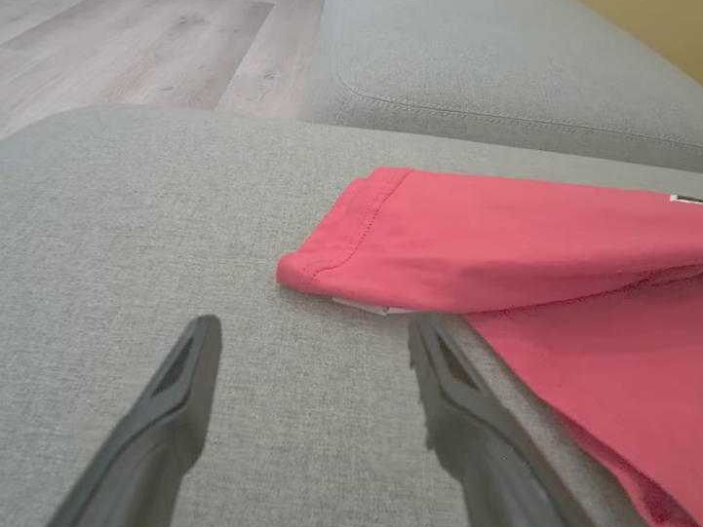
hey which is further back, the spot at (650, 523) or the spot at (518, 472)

The spot at (650, 523).

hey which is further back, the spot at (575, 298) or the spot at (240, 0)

The spot at (240, 0).

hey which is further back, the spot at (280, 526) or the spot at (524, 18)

The spot at (524, 18).

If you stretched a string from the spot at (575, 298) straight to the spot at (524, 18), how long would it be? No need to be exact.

28 inches.

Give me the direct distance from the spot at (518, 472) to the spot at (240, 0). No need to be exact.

97 inches.

